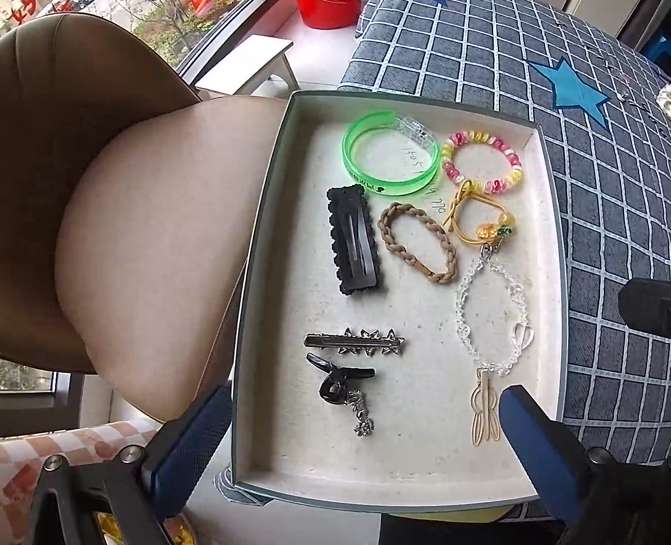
Of the pair the spot at pixel column 451, row 313 and the spot at pixel column 195, row 79, the one farther out is the spot at pixel column 195, row 79.
The real-world distance between the spot at pixel column 411, row 320 and the spot at pixel column 195, row 79 is approximately 40.0 inches.
In terms of distance to the camera, between the spot at pixel column 190, row 158 and the spot at pixel column 357, row 447 the larger belongs to the spot at pixel column 190, row 158.
From the lens, the spot at pixel column 411, row 320 is about 6.5 inches away.
The spot at pixel column 275, row 415 has a depth from the camera of 6.2 inches.
From where the picture was taken, the spot at pixel column 480, row 128 is about 7.5 inches away.
